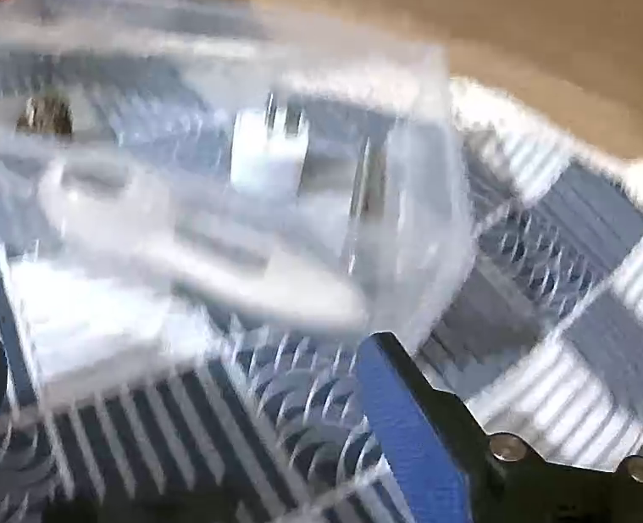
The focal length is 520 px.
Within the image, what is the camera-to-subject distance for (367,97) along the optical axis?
30.7 centimetres

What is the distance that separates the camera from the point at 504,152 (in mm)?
336

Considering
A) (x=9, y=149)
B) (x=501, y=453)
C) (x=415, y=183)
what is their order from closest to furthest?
(x=501, y=453) → (x=9, y=149) → (x=415, y=183)

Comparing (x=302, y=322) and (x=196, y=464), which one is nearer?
(x=196, y=464)

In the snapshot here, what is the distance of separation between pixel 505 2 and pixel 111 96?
29.3 centimetres

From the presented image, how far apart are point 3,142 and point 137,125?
0.455 feet

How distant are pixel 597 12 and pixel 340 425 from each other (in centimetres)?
34.0

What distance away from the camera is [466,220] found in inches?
6.77

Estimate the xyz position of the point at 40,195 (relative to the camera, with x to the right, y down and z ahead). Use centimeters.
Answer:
(-10.6, -2.4, 17.6)

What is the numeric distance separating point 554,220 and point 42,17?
1.151 feet

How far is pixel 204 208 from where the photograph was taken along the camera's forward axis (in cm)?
16.7

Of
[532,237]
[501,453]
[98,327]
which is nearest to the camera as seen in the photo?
[501,453]

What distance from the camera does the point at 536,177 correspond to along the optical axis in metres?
0.323

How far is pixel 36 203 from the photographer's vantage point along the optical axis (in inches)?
7.12

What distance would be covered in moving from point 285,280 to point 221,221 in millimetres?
34

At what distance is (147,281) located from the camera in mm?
207

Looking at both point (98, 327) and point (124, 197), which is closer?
point (124, 197)

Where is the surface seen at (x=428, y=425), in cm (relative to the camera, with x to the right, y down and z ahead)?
(2.0, 2.9, 8.9)

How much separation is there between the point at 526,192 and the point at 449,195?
0.513ft

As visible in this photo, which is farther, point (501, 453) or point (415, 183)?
point (415, 183)

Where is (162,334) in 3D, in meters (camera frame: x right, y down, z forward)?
(-0.063, 0.030, 0.202)

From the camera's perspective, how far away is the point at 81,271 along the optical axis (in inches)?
8.25

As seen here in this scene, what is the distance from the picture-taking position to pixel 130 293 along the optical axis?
21.0 centimetres
